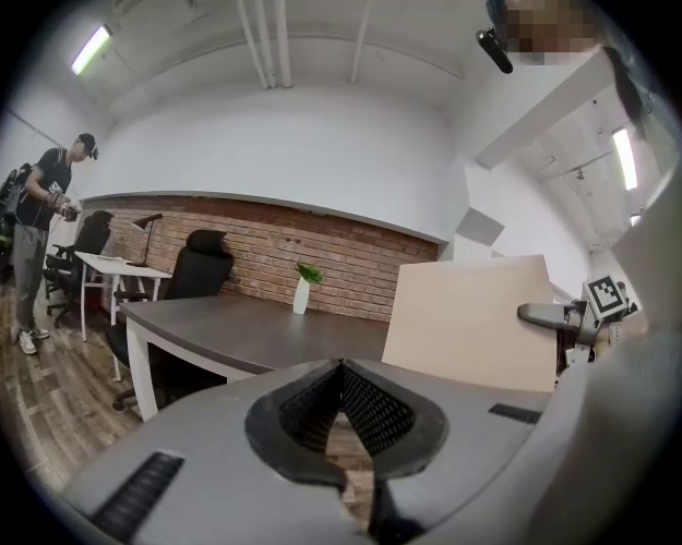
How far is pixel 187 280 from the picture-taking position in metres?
0.89

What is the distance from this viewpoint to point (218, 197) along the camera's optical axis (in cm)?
113.0

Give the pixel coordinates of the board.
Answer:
[470,323]

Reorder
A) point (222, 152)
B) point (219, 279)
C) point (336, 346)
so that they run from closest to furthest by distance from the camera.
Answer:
point (336, 346) → point (219, 279) → point (222, 152)

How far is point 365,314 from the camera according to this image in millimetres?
1159

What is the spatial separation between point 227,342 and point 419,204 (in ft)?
4.53

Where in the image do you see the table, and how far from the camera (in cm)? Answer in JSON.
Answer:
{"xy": [241, 323], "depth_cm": 52.5}

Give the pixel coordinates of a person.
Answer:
(40, 246)

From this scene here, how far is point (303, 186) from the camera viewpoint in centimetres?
106.6

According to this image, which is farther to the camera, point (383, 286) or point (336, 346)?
point (383, 286)

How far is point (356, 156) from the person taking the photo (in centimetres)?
112.7

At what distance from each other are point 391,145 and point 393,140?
8.3cm

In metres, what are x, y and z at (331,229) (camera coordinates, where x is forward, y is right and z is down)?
(1.195, -0.073, -0.320)

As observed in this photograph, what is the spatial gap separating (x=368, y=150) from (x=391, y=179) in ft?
1.02

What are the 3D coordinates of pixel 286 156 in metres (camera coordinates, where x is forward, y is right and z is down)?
(1.076, -0.415, -0.890)

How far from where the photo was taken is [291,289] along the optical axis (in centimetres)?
112.8

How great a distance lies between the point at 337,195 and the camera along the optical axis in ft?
3.55

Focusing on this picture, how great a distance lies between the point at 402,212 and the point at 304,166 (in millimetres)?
788

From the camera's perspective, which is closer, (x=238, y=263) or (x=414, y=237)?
(x=238, y=263)

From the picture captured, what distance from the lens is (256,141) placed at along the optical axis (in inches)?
41.98
